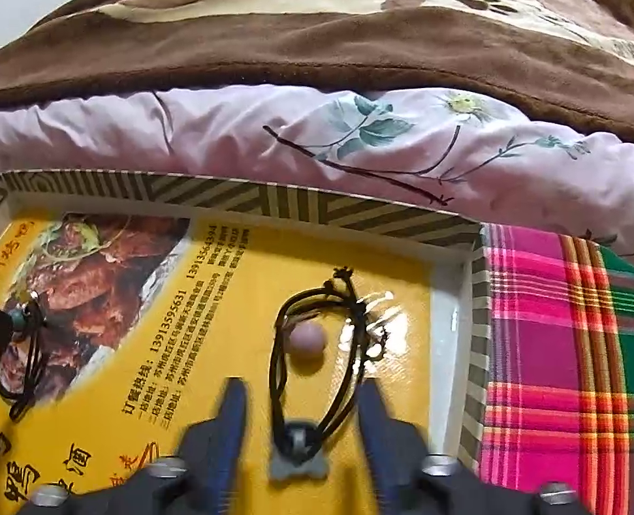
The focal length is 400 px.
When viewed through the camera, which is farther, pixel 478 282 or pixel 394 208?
pixel 394 208

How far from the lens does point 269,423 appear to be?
150 millimetres

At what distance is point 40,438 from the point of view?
0.143 meters

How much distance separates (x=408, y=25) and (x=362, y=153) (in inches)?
12.55

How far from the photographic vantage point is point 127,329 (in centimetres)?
17.9

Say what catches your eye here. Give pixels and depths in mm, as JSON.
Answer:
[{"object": "tray", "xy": [236, 193], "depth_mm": 198}, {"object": "pink bead", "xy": [306, 339], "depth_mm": 160}, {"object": "grey tag", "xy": [298, 463], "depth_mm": 134}]

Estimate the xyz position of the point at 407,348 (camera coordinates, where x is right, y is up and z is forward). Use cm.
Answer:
(3.9, -3.9, 16.9)

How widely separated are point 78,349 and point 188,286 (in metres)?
0.066

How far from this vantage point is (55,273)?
20.6 centimetres

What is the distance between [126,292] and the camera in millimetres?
193

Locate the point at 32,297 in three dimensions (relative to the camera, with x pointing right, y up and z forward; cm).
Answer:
(-16.9, -2.1, 19.5)

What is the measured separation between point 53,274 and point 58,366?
0.066m

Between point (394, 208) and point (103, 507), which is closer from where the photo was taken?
point (103, 507)

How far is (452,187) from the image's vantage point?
360 mm

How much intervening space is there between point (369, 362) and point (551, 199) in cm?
28.5

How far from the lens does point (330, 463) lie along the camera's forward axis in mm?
139

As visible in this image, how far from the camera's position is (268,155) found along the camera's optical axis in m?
0.392

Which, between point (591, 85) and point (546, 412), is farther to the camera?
point (591, 85)
